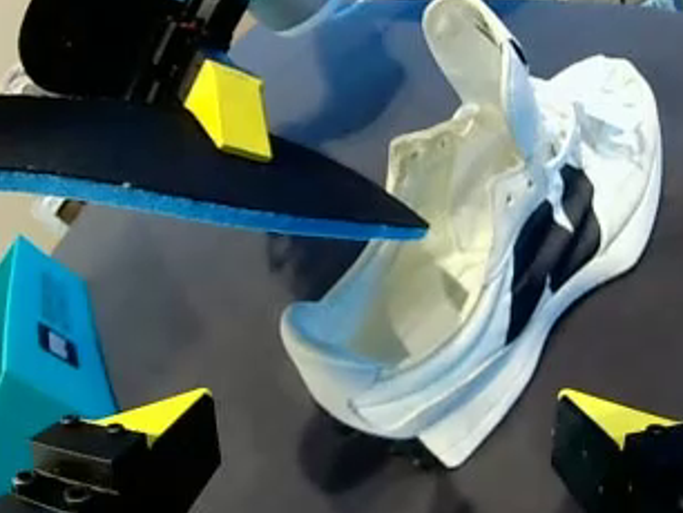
Question: The insole at (x=56, y=152) nearer to the lens than the spot at pixel (x=277, y=43)? Write 1 for yes and 0 for no.
Answer: 1

Question: How far do you reckon the spot at pixel (x=318, y=427) is from the insole at (x=56, y=152), in centimetres? Digits only.
Answer: 25.9

Question: Is the spot at pixel (x=494, y=467) more than 30 cm from where the picture was taken? Write 1 for yes and 0 for no.
Answer: 0

Question: how far away is the spot at pixel (x=45, y=217) from the camera in this shot
In centimetres, please. Digits only.
Answer: 155.3

Question: Find which of the spot at pixel (x=416, y=76) and the spot at pixel (x=581, y=482) lies farther from the camera.
Answer: spot at pixel (x=416, y=76)

Question: Which is nearer in depth, the spot at pixel (x=41, y=288) or the spot at pixel (x=318, y=427)?
Answer: spot at pixel (x=318, y=427)

